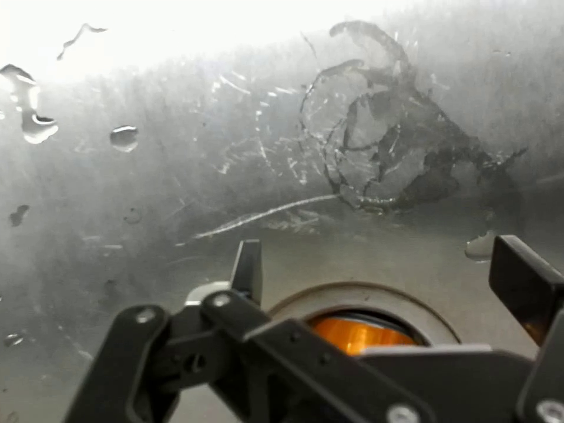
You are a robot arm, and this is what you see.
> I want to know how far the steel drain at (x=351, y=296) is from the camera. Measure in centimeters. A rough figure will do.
18
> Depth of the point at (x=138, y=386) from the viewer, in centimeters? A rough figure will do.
9
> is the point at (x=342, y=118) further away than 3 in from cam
yes
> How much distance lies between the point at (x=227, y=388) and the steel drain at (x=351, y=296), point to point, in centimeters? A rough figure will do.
8
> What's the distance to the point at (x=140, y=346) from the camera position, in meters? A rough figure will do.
0.10
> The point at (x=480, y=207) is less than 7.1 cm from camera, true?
no
